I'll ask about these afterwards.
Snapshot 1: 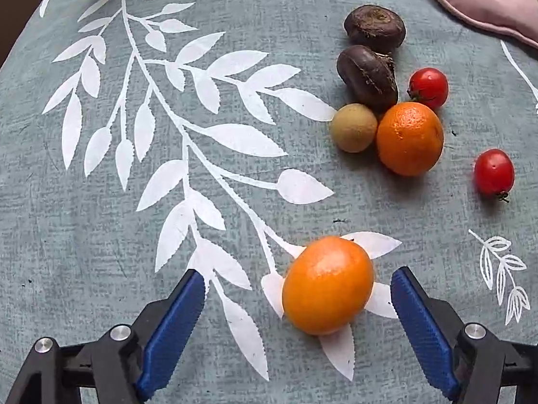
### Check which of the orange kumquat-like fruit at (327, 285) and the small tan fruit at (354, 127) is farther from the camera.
Of the two, the orange kumquat-like fruit at (327, 285) and the small tan fruit at (354, 127), the farther is the small tan fruit.

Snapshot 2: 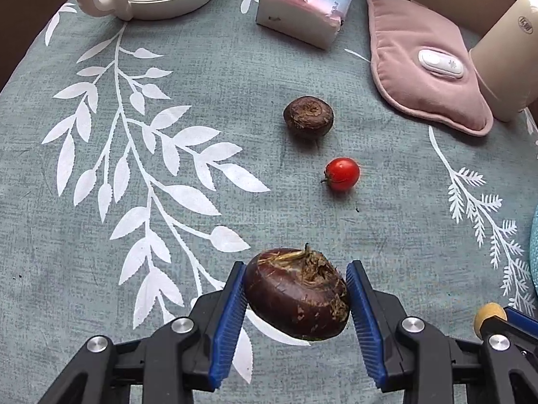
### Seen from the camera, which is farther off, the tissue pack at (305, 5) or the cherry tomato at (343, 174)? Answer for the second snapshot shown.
Of the tissue pack at (305, 5) and the cherry tomato at (343, 174), the one sitting further away is the tissue pack.

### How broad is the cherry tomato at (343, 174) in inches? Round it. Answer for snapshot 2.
Side to side, the width of the cherry tomato at (343, 174) is about 1 inch.

